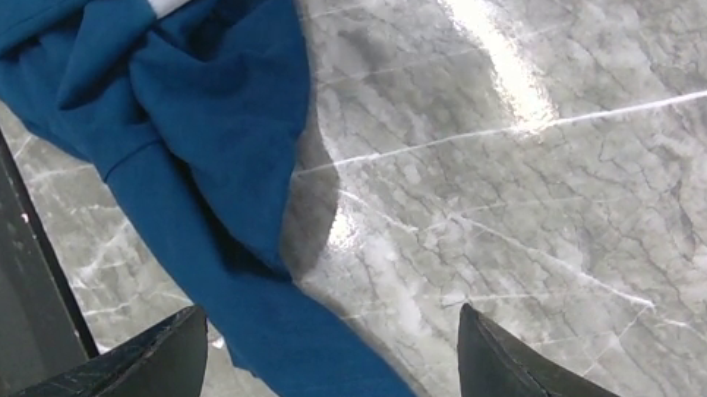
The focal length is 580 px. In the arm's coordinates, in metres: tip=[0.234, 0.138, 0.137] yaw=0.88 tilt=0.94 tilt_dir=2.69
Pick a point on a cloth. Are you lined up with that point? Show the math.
Cloth: at (183, 103)
Spot straight below the gripper: (424, 297)
Gap right in the image ~ -0.105 m
Gap up in the image ~ 0.091 m
Image right, in the arm's axes = (cos(yaw), sin(yaw)) = (cos(0.88), sin(0.88)) = (0.637, 0.771)
Image up, in the arm's axes = (-sin(yaw), cos(yaw)) = (-0.771, 0.637)
Move = gap right * image right + gap up * image up = -0.105 * (0.637, 0.771) + 0.091 * (-0.771, 0.637) = (-0.137, -0.023) m
Goal = tip + move = (0.234, 0.138) + (-0.137, -0.023) = (0.097, 0.115) m
Length of the move = sqrt((-0.137)**2 + (-0.023)**2) = 0.139 m
Lined up (within 0.02 m)? 0.139 >= 0.02, so no
